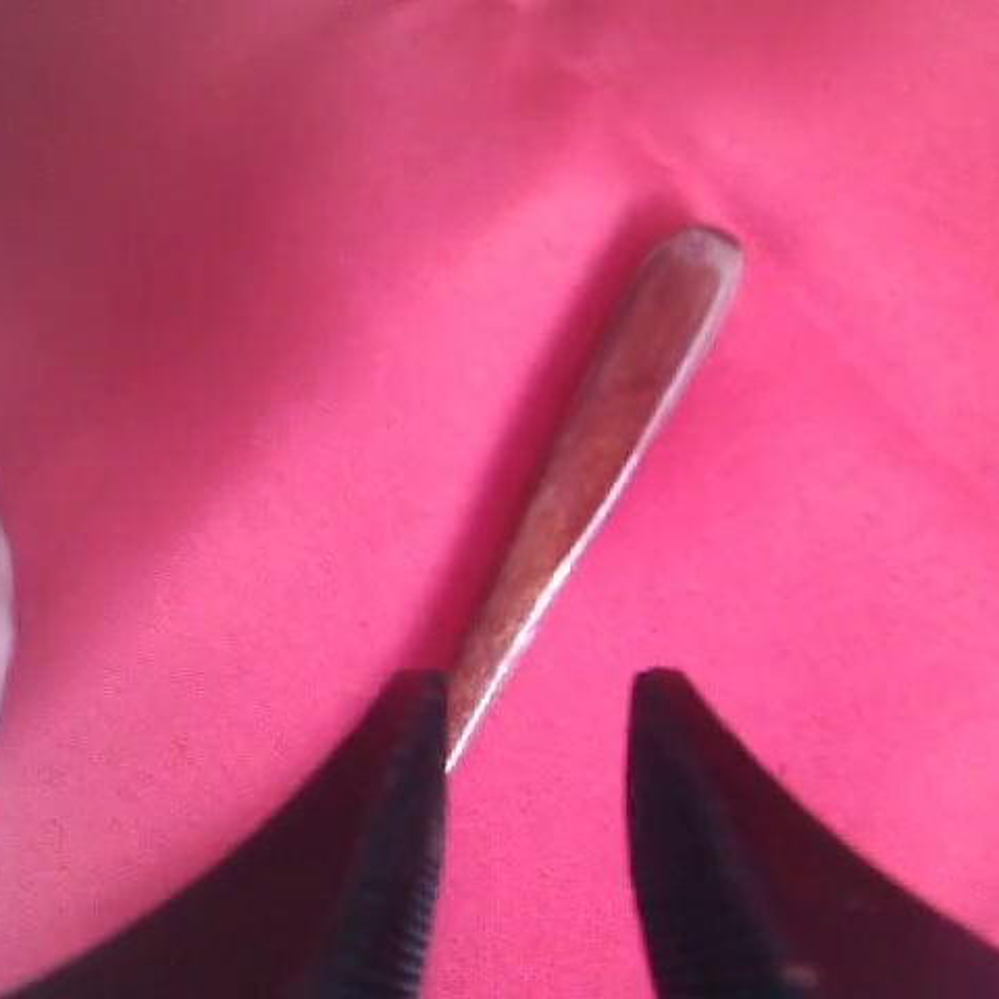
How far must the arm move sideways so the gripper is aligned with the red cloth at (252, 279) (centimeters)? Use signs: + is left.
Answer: +4.4
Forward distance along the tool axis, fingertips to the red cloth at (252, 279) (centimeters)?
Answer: 5.6
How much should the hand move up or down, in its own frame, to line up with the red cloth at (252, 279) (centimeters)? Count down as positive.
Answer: -4.4
